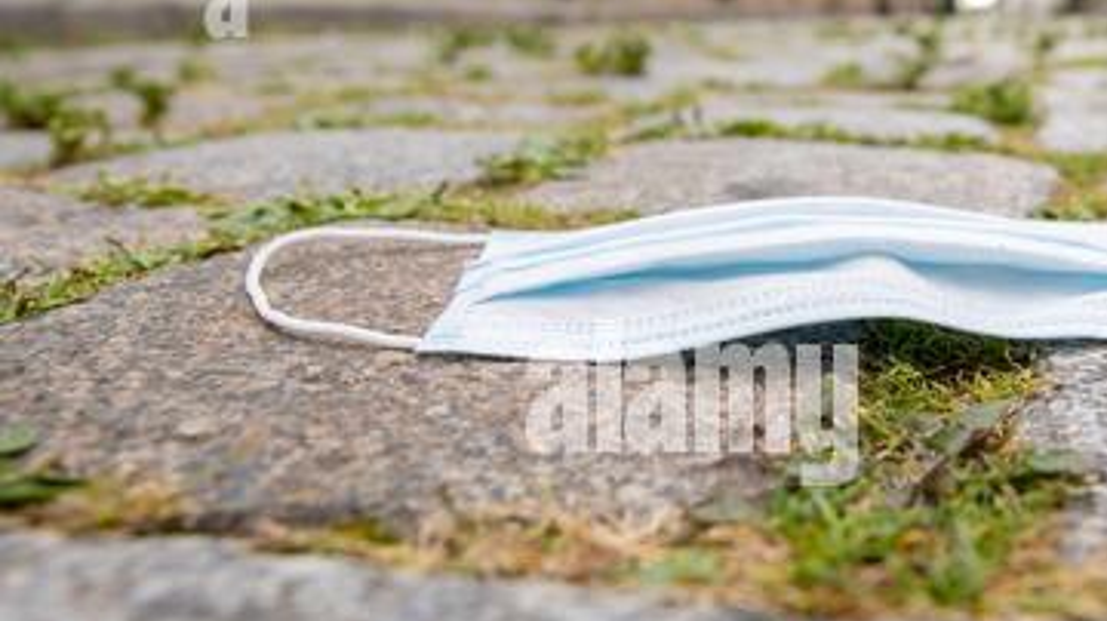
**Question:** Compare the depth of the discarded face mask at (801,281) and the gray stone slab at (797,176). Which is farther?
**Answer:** The gray stone slab

